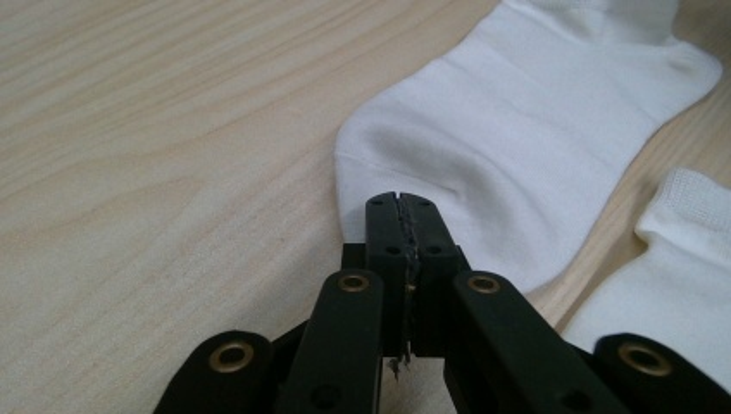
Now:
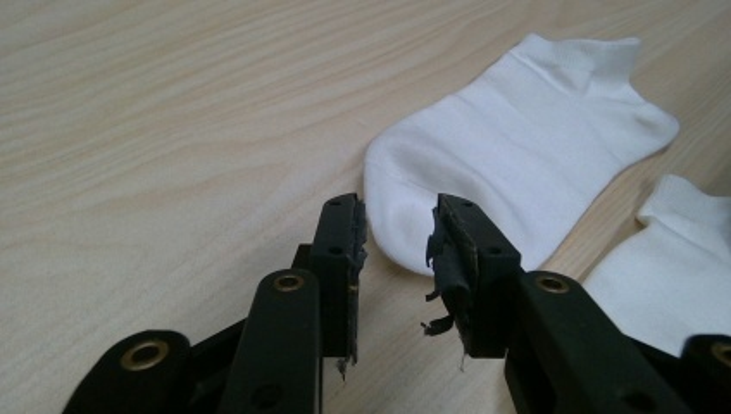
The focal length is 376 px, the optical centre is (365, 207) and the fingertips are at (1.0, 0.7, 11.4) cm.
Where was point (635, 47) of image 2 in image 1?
out of view
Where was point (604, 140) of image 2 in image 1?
[631, 95]
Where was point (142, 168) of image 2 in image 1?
[11, 200]
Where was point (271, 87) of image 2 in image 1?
[182, 78]
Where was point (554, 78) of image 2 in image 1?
[562, 24]
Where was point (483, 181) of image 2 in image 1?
[488, 163]
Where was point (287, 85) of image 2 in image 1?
[203, 74]
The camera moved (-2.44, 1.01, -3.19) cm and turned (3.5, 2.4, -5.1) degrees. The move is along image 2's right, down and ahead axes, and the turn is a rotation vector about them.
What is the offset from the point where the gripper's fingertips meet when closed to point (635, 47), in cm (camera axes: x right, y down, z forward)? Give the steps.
Same point in image 1: out of view, so can't triangulate
Depth by eye: about 21.0 cm
Right of the camera: about 15.3 cm
Down from the camera: about -9.1 cm
From the fingertips = (right, down, depth) - fingertips = (15.3, -9.1, 21.0) - (1.0, 0.7, 11.4) = (14.3, -9.8, 9.6) cm
Between the fingers? no
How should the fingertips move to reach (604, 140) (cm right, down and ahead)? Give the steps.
Same point in image 1: (631, 95)
Lens distortion: small
Without the rotation = (631, 95) rotated by (-3.5, -2.4, 5.1) degrees = (612, 145)
Parallax in x = 612 - 604 = 8 px, too small to triangulate
Depth by eye: about 19.3 cm
Right of the camera = (x - centre x) * depth / focal length = (604 - 365) * 19.3 / 376 = 12.3 cm
Down from the camera = (y - centre y) * depth / focal length = (140 - 207) * 19.3 / 376 = -3.4 cm
From the fingertips = (right, down, depth) - fingertips = (12.3, -3.4, 19.3) - (1.0, 0.7, 11.4) = (11.3, -4.1, 7.9) cm
Between the fingers? no
